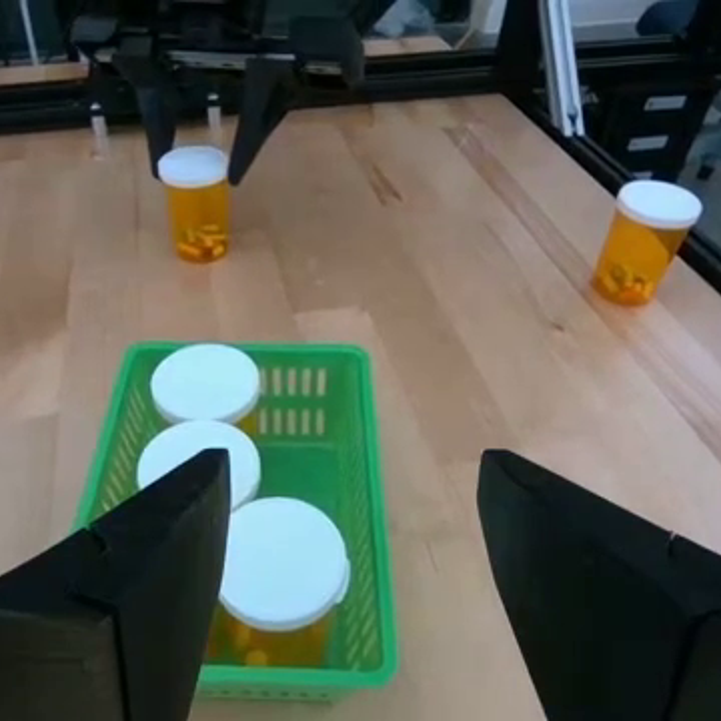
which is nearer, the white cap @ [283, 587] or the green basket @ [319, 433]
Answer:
the white cap
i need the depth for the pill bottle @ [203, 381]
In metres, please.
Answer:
0.273 meters
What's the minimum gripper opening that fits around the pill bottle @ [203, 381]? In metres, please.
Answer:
0.047 meters
